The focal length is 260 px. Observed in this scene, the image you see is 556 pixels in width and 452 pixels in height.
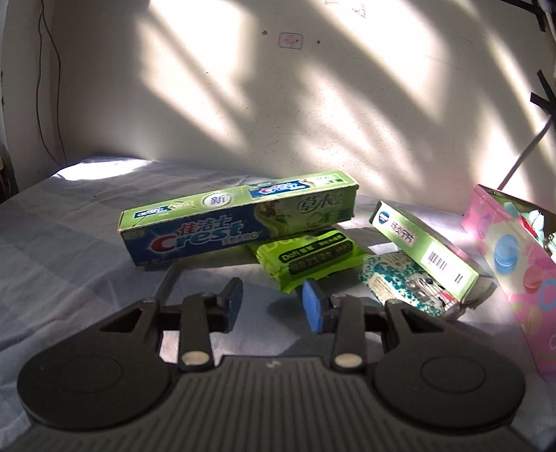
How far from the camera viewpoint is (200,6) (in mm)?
286

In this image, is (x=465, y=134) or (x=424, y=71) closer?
(x=424, y=71)

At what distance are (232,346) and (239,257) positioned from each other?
0.090 m

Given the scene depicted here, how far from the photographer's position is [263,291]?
0.633ft

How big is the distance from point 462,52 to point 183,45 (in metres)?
0.430

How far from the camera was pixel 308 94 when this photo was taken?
33.7 centimetres

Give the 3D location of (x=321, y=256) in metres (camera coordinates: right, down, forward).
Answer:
(0.040, 0.026, 0.202)

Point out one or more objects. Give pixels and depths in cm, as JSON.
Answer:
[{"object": "grey sheet", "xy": [70, 236], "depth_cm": 22.1}, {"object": "green wipes pack", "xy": [309, 259], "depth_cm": 19.8}, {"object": "Crest toothpaste box", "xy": [236, 223], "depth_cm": 20.1}]

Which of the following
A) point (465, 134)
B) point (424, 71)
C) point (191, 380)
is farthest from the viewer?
point (465, 134)

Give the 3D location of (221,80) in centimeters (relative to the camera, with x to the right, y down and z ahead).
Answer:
(-7.5, -21.8, 34.9)

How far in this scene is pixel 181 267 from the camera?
206 millimetres

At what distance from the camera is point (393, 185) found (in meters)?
0.377

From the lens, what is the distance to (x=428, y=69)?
270 mm

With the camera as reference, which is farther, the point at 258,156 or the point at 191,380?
the point at 258,156

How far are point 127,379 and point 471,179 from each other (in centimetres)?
47.9

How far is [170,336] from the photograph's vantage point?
14.5 centimetres

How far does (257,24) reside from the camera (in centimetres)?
29.3

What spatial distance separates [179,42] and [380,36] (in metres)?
0.304
